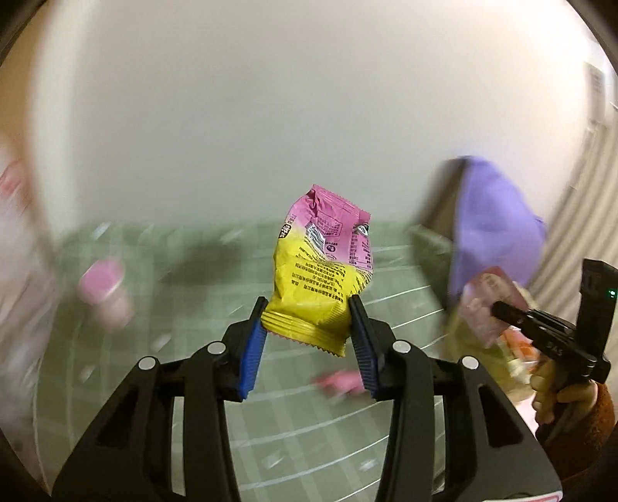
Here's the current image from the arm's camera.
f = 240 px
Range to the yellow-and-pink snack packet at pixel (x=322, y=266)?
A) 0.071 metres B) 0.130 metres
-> B)
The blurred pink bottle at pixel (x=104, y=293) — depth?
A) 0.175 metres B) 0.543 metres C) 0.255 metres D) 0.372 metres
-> A)
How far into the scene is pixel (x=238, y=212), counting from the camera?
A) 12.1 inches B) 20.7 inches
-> A)
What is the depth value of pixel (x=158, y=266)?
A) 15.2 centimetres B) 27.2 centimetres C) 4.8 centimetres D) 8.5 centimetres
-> B)
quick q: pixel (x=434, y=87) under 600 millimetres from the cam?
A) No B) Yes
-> B)
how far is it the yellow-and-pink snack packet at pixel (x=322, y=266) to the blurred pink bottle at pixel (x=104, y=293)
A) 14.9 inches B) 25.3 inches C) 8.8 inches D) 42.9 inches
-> C)
